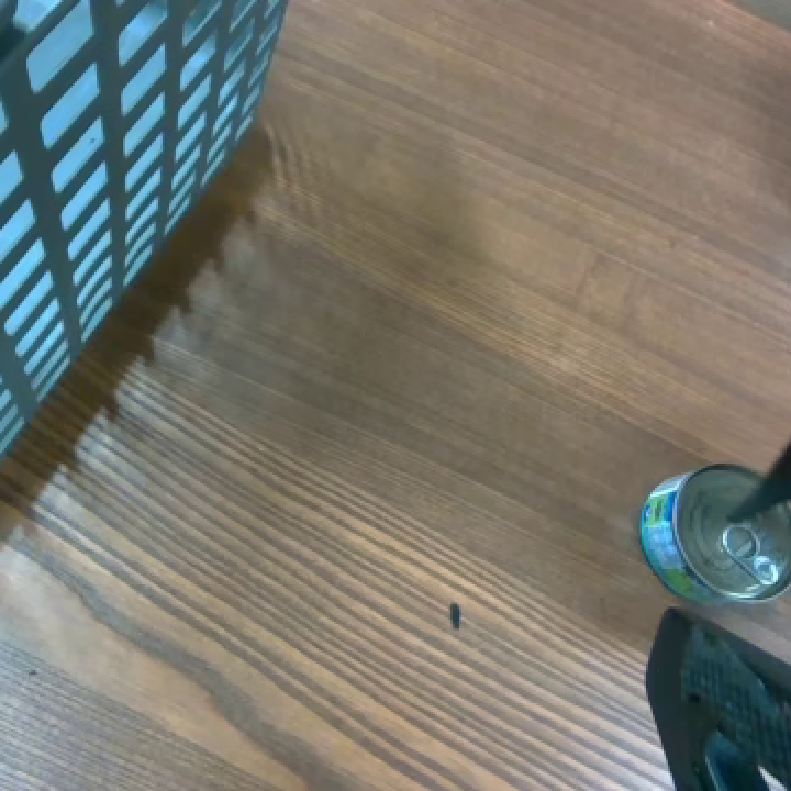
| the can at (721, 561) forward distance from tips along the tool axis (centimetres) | 21.9 |
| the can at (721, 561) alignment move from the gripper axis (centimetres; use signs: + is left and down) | [-21.9, 16.3] |
